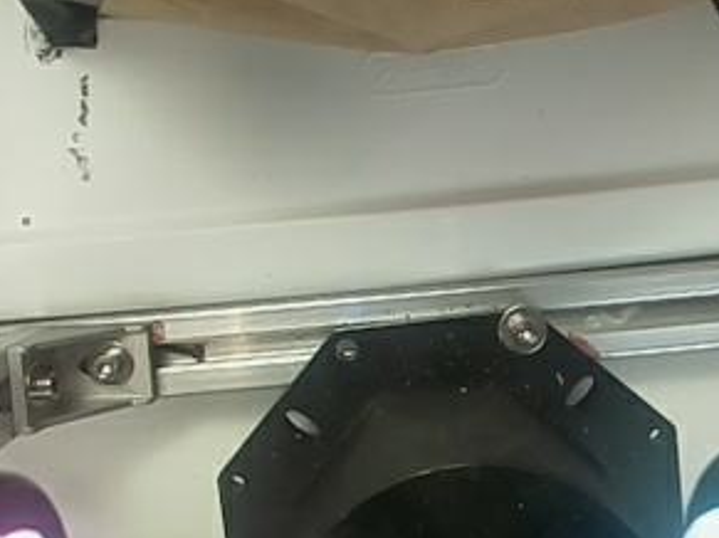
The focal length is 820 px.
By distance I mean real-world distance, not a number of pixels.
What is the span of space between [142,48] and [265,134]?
0.051 meters

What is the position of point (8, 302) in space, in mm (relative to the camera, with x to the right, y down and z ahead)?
(-116, 11, 266)

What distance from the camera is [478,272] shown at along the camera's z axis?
267 mm

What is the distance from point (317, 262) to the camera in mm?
266

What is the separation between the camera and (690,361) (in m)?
0.273

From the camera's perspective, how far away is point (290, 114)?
0.878ft

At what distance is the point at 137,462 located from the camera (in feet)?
0.891

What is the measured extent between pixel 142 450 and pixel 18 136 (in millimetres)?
112

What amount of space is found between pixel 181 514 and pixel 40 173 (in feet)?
0.401

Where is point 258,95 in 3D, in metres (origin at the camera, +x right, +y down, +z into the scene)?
(-0.033, -0.057, 0.268)

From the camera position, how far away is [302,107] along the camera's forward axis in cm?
26.8

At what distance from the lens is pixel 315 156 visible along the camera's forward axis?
0.878 ft

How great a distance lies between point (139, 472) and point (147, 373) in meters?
0.035

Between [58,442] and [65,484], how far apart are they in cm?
1.4

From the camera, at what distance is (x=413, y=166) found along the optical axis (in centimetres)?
26.8

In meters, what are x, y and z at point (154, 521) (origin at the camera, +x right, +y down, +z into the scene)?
(-0.068, 0.084, 0.271)

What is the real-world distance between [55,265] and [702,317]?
0.216 metres

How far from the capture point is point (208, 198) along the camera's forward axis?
0.876 ft
